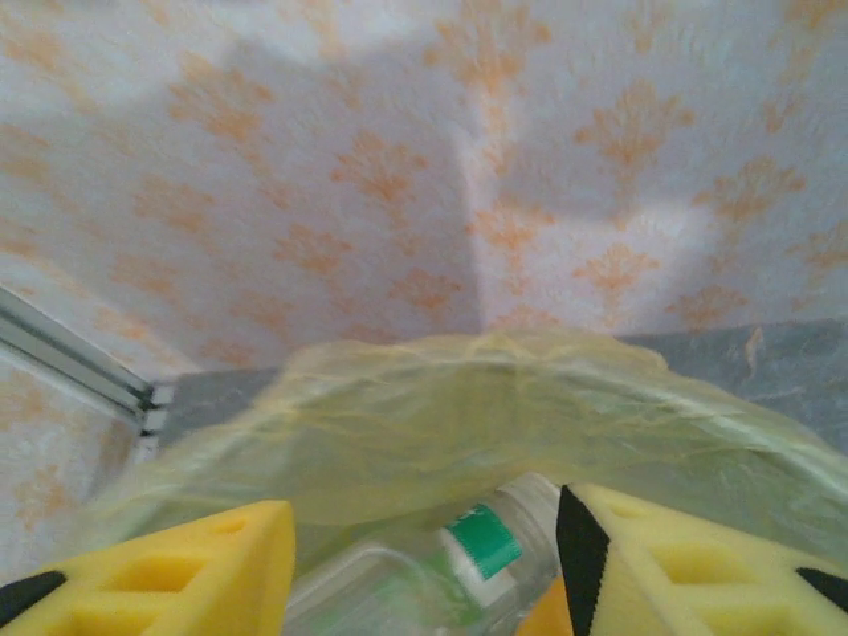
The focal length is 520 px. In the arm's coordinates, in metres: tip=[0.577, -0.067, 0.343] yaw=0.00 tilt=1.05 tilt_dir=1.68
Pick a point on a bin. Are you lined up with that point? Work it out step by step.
Bin: pixel (464, 384)
Where the gripper would land if lowered straight down: (491, 593)
Error right in the picture: about 0.002 m
Error up in the picture: about 0.051 m
Picture right, in the arm's axes = (cos(yaw), sin(yaw)) = (cos(0.00), sin(0.00)) = (1.000, 0.000)
Picture up, in the arm's axes = (-sin(yaw), cos(yaw)) = (0.000, 1.000)
Move = error right * picture right + error up * picture up = 0.002 * (1.000, 0.000) + 0.051 * (0.000, 1.000) = (0.002, 0.051) m
Target = tip + move = (0.577, -0.067) + (0.002, 0.051) = (0.579, -0.016) m
Distance to move = sqrt(0.002^2 + 0.051^2) = 0.051 m
Lined up (within 0.02 m)? 0.051 >= 0.02, so no
